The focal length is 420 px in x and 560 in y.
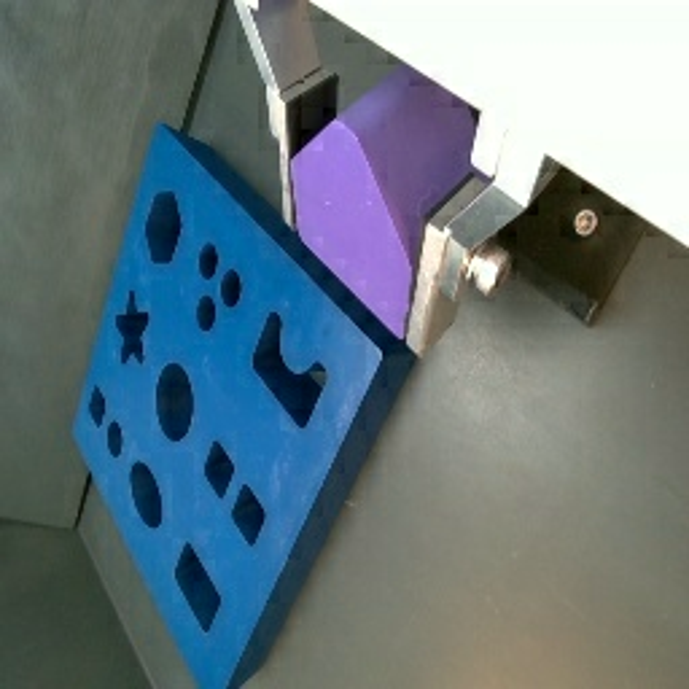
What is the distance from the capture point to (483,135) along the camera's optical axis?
10.0 cm

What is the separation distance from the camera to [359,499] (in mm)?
281

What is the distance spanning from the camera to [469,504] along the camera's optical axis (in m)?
0.242

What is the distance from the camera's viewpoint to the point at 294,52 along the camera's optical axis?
0.138 meters

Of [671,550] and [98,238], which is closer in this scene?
[671,550]

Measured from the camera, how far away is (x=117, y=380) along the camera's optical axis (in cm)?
34.5

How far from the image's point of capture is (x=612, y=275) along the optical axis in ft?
0.650

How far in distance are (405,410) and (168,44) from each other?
0.952 ft

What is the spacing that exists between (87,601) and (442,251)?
0.481 metres

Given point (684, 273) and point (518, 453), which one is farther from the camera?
point (518, 453)

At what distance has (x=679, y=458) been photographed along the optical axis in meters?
0.191

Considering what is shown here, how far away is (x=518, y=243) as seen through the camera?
220 millimetres

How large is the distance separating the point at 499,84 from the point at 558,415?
7.12 inches

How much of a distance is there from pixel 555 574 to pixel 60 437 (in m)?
0.457

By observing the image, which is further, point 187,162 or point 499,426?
point 187,162

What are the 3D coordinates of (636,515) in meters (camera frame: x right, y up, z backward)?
(0.144, -0.061, -0.200)

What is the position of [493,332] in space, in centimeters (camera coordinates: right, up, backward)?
(8.8, 0.6, -23.5)

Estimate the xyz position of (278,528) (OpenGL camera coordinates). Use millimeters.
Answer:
(-35, -82, -254)

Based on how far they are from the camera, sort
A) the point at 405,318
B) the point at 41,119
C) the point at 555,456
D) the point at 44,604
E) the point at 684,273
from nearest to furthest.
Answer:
1. the point at 405,318
2. the point at 684,273
3. the point at 555,456
4. the point at 41,119
5. the point at 44,604

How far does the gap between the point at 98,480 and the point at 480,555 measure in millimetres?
312

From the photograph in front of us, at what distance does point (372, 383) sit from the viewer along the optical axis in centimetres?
22.4

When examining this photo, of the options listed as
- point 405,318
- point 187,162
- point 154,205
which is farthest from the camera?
point 154,205

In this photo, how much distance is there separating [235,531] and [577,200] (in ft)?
0.798
